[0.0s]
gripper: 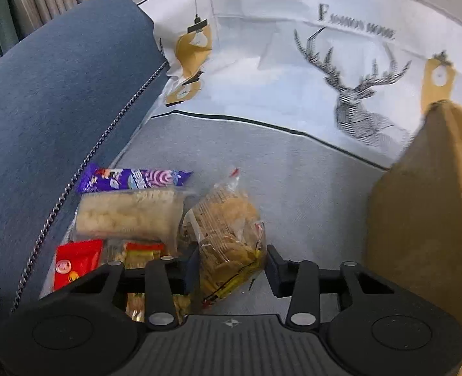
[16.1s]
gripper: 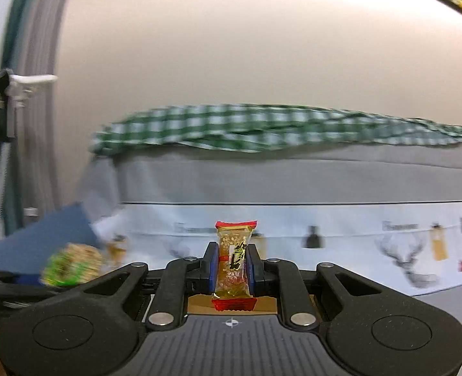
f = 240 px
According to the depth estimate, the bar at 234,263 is 125 millimetres from the camera.
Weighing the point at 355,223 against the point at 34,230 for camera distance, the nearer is the point at 34,230.
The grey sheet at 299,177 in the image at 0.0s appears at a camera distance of 222 millimetres.
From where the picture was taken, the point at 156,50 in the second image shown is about 805 millimetres away.
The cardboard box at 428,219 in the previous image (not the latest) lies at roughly 106 millimetres from the camera.
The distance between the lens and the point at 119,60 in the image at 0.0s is 227 millimetres.
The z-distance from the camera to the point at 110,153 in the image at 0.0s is 260 millimetres.
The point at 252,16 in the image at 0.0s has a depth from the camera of 292 millimetres.
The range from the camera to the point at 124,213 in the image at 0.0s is 182 millimetres.
